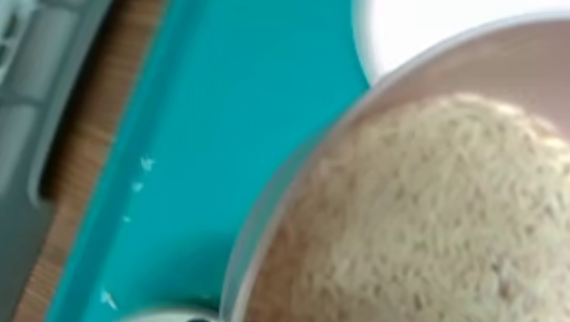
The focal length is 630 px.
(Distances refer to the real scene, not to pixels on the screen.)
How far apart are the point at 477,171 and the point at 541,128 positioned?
0.016m

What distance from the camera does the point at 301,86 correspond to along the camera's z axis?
1.119 ft

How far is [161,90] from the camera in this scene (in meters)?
0.346

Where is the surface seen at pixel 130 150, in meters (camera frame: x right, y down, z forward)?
(-0.085, -0.006, 0.342)

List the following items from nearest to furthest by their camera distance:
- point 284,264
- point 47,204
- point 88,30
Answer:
point 284,264, point 88,30, point 47,204

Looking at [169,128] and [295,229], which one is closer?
[295,229]

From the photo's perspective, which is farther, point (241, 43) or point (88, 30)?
point (241, 43)

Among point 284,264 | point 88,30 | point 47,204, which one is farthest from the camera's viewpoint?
point 47,204

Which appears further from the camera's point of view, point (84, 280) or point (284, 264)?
point (84, 280)

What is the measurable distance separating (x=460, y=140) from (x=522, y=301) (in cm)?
3.5

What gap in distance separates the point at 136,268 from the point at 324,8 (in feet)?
0.577

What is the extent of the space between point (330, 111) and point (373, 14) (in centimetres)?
5.5

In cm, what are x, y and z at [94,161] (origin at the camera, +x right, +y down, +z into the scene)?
(-11.1, 0.1, 35.6)

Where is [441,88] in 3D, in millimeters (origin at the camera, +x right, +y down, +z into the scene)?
(30, -14, 124)

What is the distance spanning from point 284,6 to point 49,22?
4.96 inches

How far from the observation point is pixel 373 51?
32.1 centimetres

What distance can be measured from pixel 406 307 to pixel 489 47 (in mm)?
55

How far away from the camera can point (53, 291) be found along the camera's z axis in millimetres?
353

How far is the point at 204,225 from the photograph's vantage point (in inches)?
13.44

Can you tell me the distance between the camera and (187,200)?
1.129 ft

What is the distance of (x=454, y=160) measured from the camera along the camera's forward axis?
13.3 cm

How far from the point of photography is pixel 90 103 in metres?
0.359

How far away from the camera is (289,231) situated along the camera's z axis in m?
0.128
